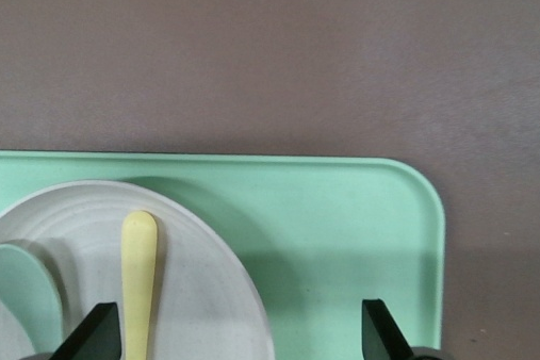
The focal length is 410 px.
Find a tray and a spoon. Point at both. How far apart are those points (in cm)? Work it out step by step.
Tray: at (352, 243), depth ~ 23.0 cm
Spoon: at (27, 291), depth ~ 24.3 cm
Gap in the image plane ~ 19.3 cm
Depth gap = 24.3 - 23.0 = 1.3 cm
Distance = sqrt(gap in the image plane**2 + depth gap**2) = sqrt(19.3**2 + 1.3**2) = 19.3 cm
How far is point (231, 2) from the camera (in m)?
0.240
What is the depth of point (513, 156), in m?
0.220
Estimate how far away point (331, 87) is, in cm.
23.3
